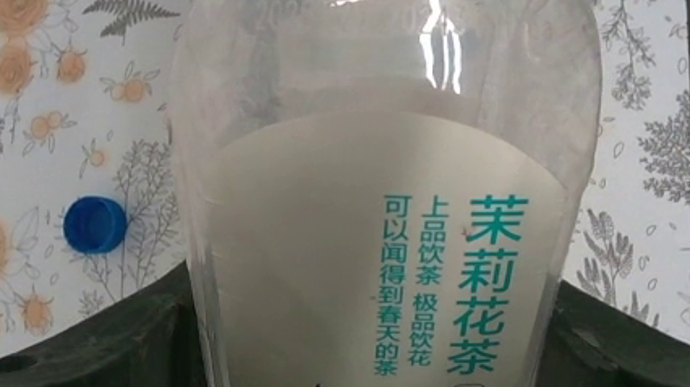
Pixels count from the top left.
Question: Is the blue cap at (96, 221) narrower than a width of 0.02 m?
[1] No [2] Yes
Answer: [1] No

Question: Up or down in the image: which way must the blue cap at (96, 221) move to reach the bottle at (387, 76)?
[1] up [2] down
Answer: [1] up

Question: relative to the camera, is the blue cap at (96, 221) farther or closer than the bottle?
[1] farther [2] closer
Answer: [1] farther

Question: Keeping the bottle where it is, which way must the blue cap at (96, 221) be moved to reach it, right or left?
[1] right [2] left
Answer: [1] right

